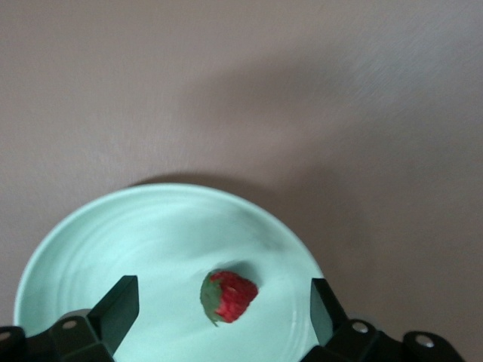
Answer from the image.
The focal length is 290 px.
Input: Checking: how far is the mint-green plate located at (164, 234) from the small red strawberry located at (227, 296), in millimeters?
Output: approximately 56 millimeters
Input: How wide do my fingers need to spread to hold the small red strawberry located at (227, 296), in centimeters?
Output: approximately 3.2 centimeters
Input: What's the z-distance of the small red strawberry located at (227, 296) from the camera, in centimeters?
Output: approximately 17.7 centimeters
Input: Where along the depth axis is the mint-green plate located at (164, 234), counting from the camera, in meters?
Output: approximately 0.191 meters
